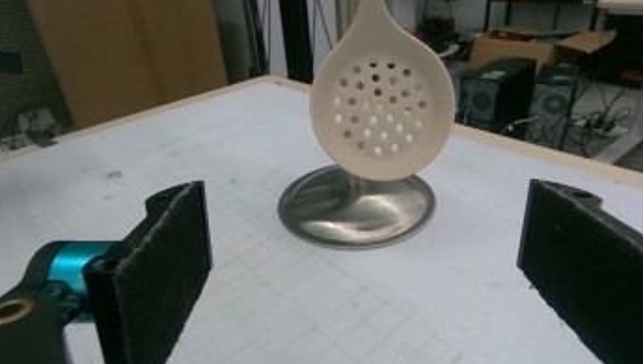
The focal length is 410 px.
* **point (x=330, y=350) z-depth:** 24 cm.
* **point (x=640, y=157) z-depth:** 162 cm.
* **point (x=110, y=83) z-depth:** 185 cm.
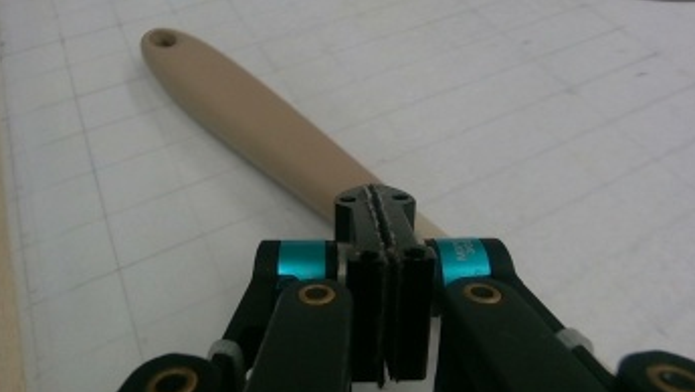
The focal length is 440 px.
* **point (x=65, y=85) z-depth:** 16 cm.
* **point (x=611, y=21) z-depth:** 19 cm.
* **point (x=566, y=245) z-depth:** 13 cm.
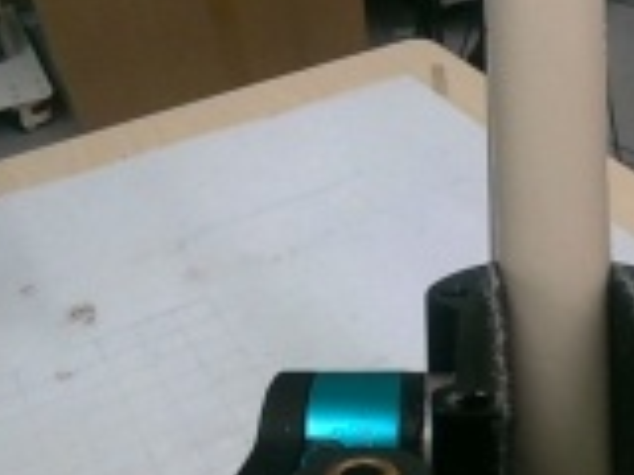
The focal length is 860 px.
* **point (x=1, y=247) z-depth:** 65 cm.
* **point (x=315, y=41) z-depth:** 223 cm.
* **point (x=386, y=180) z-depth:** 66 cm.
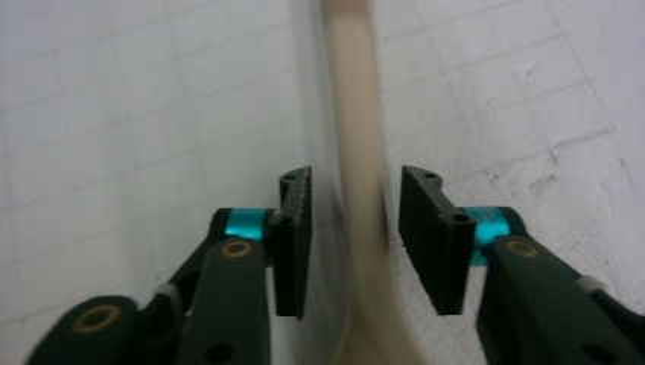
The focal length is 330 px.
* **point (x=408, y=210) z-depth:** 9 cm.
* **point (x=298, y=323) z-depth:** 11 cm.
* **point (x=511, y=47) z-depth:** 12 cm.
